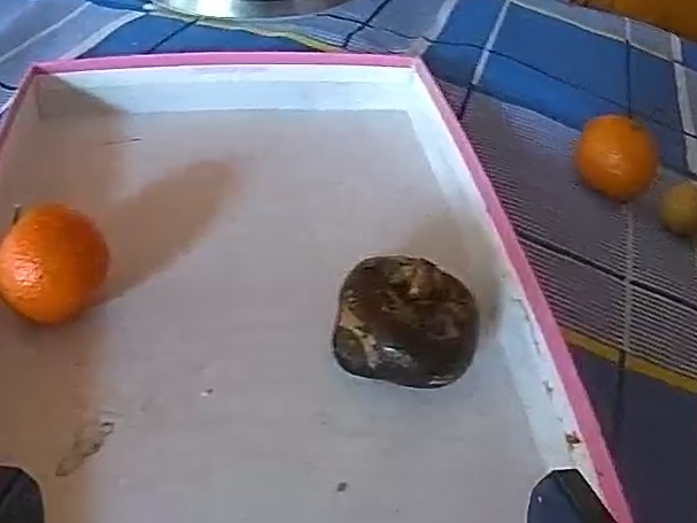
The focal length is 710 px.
Sweeping your eyes across this photo in one direction, from which side, right or left, should you start so that the dark brown fruit at (x=407, y=321) is seen before the tangerine at (x=49, y=263)? Answer: Right.
Would moving the tangerine at (x=49, y=263) leftward in the camera view bring it horizontally closer to the dark brown fruit at (x=407, y=321)? Answer: No.
